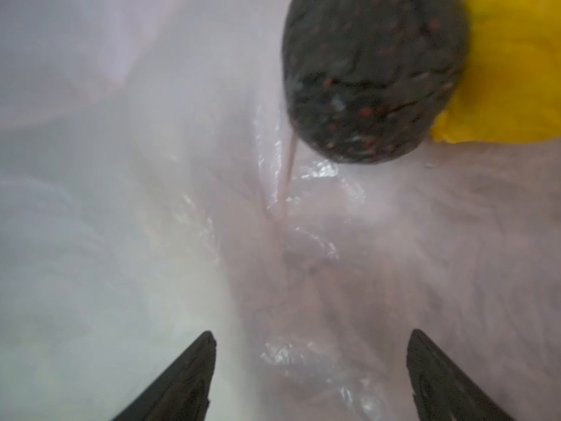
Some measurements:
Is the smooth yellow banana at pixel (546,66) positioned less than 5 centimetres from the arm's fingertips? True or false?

False

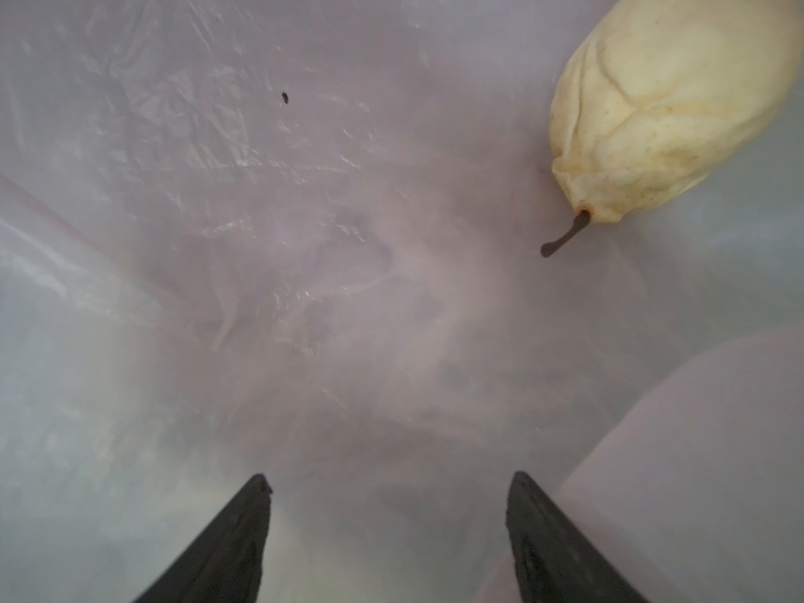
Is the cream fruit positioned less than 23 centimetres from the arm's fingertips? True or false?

True

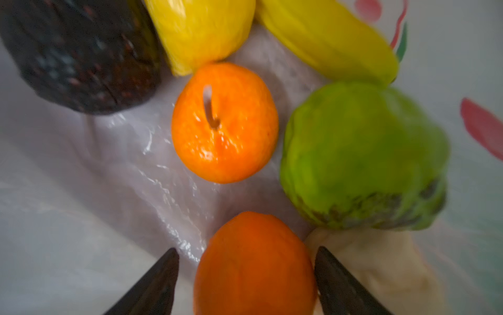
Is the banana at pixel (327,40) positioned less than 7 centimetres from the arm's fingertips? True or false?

False

